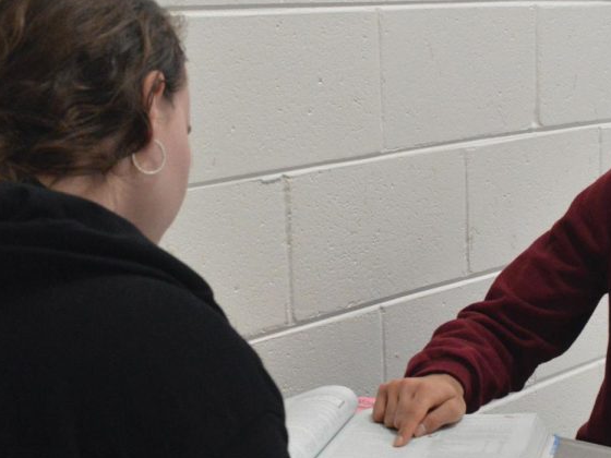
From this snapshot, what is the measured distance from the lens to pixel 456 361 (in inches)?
65.7

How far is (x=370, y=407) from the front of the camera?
1.62 m

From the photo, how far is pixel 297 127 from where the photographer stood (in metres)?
1.80

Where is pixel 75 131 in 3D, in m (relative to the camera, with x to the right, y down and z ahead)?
(-0.18, -0.08, 1.02)

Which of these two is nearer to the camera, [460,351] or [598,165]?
[460,351]

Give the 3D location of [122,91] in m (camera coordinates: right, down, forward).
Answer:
(-0.15, -0.11, 1.05)

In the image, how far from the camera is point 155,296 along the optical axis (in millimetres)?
895

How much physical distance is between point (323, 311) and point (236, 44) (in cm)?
42

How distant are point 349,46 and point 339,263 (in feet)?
1.04

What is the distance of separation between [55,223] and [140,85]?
214mm

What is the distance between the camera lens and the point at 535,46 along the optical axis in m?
2.19

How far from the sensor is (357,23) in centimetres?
187

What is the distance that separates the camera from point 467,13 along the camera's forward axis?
6.73 feet

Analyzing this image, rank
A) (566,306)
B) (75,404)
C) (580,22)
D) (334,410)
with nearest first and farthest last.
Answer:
(75,404), (334,410), (566,306), (580,22)

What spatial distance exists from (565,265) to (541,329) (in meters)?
0.10

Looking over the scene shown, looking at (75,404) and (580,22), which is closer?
(75,404)

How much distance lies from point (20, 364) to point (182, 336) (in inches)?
4.4

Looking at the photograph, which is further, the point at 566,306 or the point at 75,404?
the point at 566,306

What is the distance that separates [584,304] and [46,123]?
108 centimetres

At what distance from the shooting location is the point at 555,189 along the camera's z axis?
226 centimetres

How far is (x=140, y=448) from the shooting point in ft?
2.79

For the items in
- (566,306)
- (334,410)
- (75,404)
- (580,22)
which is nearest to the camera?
(75,404)

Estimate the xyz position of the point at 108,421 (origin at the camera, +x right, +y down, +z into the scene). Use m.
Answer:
(-0.13, 0.13, 0.85)
